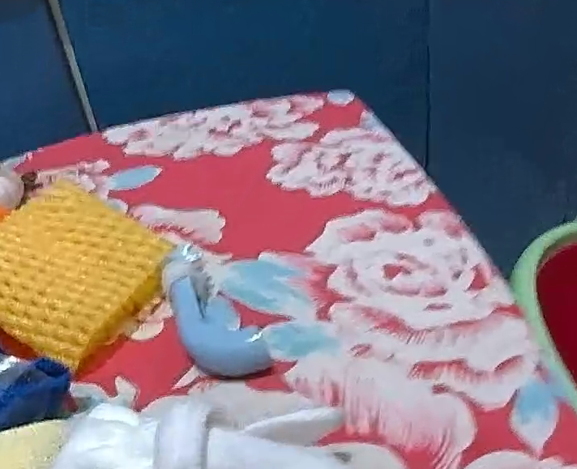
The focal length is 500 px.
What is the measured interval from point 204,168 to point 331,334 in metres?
0.177

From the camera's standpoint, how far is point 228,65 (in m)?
0.588

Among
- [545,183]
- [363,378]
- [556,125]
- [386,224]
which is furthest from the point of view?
[545,183]

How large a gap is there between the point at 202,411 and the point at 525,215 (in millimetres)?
926

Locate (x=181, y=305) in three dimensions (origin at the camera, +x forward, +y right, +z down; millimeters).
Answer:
(192, -42, 28)

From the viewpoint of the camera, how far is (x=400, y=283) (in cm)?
21.8

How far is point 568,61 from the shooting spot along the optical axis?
2.436 ft

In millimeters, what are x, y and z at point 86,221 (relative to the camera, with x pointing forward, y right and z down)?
(219, -93, -9)

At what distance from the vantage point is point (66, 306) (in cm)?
18.4

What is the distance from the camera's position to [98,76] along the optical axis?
1.771ft

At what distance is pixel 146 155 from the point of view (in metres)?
0.363

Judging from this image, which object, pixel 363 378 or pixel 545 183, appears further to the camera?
pixel 545 183

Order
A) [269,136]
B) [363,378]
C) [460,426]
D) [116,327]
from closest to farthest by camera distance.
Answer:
[460,426]
[363,378]
[116,327]
[269,136]

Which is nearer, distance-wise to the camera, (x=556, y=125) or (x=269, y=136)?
(x=269, y=136)

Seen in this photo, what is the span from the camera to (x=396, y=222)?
0.259 m

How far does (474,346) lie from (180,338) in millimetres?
116

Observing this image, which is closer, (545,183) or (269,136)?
(269,136)

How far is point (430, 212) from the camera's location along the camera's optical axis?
265mm

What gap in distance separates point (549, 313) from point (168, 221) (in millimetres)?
245

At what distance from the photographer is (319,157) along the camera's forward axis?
0.330 metres

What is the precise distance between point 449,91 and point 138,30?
1.450 feet

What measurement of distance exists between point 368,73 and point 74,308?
0.568 m

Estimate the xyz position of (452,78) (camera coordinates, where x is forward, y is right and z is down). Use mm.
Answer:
(698, 248, -240)
